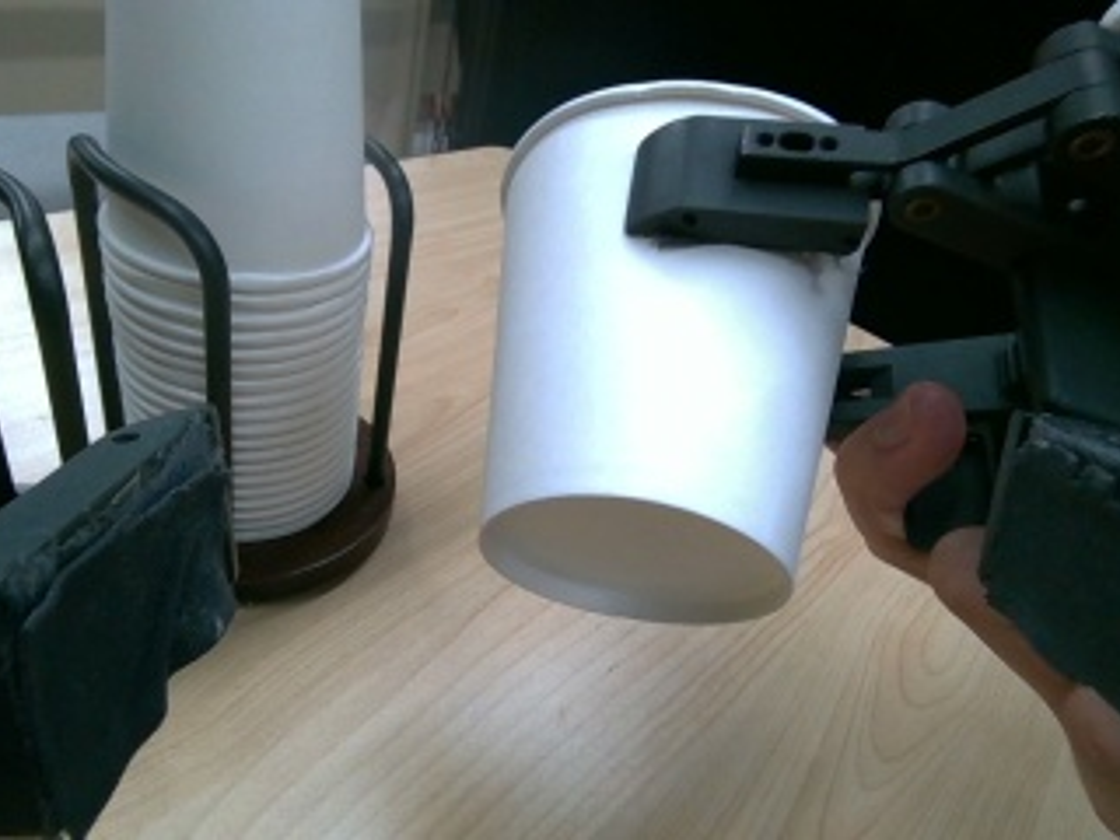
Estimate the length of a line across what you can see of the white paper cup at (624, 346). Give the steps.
Real span ~ 6.1 cm
Opposite edges: (497, 338), (839, 362)
Span in pixels = sqrt((839 - 497)**2 + (362 - 338)**2) = 343 px
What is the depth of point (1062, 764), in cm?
26.1
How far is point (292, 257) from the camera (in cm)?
20.1
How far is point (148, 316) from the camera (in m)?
0.20
